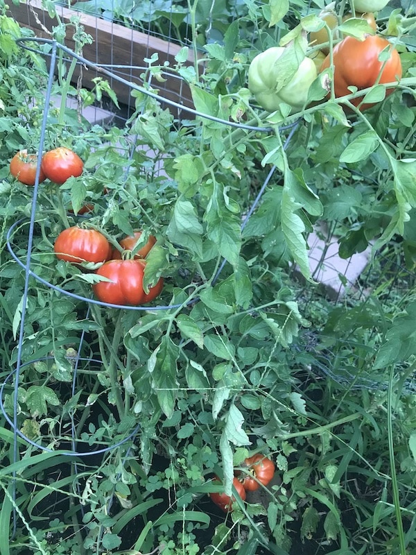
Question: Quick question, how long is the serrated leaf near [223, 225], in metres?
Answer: Around 0.105 metres, longest side.

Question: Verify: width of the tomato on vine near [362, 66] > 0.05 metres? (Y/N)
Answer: Y

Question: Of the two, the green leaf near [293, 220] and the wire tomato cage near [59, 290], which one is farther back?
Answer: The wire tomato cage, it's more distant.

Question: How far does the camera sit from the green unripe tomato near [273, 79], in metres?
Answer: I'd estimate 0.828 metres.

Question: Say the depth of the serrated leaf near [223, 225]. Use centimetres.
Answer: Looks like 85.8 centimetres.

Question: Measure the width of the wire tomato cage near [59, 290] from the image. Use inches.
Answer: 11.4 inches or so.

